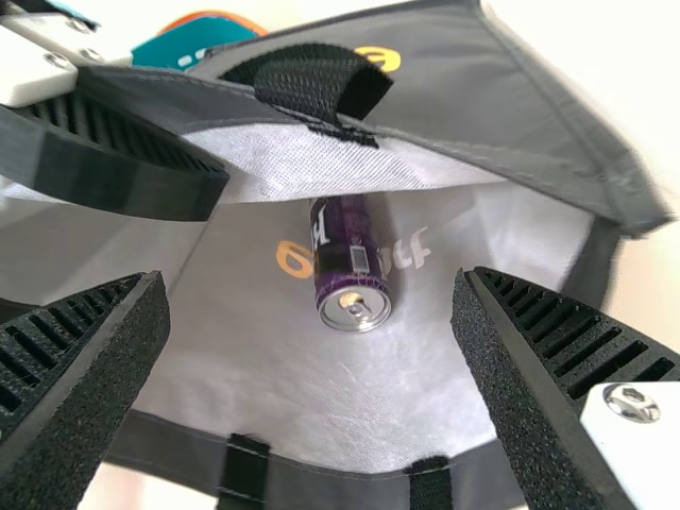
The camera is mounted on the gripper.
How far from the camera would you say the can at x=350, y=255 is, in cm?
About 32.1 centimetres from the camera.
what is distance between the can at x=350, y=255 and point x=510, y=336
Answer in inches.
Roughly 9.4 inches.
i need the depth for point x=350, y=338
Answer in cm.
I'd say 32.5 centimetres.
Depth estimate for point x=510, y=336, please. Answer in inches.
Maybe 3.3 inches.
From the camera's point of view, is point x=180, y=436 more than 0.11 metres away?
Yes
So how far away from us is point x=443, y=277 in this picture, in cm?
I'd say 31.7 centimetres.
